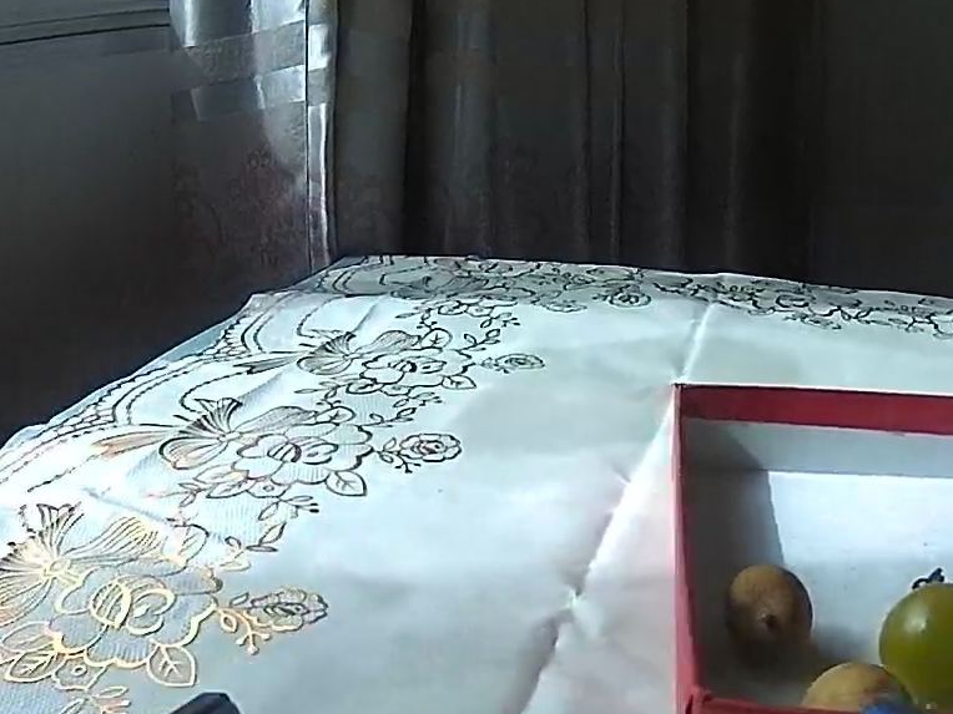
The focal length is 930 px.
> After a vertical flip (top swapped with bottom), which half of the image would the green round fruit seen at 942,646 be in, left or right?
right
> If this photo were flipped top-to-bottom, on which side would the small tan fruit seen at 769,618 appear, right or left?
right
> Suppose the image is mirrored across its vertical midline. Is the small tan fruit seen at 769,618 then left or right of centre?
left
